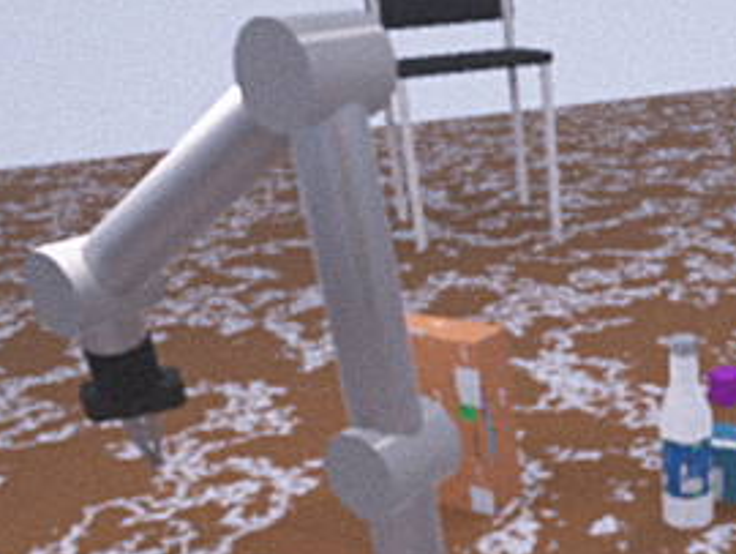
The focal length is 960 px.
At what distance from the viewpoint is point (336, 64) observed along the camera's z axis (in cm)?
82.5

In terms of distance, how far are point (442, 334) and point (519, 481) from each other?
0.734 ft

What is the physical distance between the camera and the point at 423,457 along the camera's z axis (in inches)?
35.94

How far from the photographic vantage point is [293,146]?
86.8cm

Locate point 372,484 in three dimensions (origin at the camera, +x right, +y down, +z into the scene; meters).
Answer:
(0.002, 0.195, 0.905)

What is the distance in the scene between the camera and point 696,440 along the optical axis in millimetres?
1046

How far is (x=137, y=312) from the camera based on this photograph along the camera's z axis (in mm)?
1092

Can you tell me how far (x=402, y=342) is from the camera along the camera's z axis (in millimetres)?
903

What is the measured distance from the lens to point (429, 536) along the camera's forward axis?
942 mm

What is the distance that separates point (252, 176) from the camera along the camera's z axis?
923 mm

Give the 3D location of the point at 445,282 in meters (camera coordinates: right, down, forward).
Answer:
(0.181, 0.014, 2.280)

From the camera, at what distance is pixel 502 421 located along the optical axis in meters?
1.181

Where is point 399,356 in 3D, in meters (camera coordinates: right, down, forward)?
(0.029, 0.073, 0.899)
